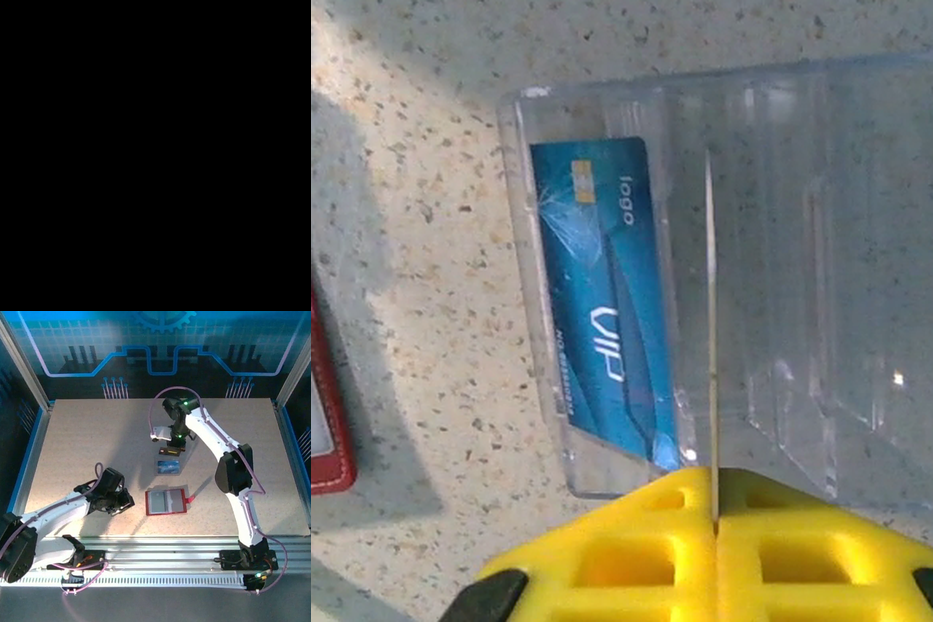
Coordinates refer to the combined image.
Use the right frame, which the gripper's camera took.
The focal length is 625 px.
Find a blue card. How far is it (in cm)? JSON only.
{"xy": [602, 279], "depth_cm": 16.0}
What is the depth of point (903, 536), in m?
0.069
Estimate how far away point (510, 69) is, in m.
0.180
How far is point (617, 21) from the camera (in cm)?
17.8
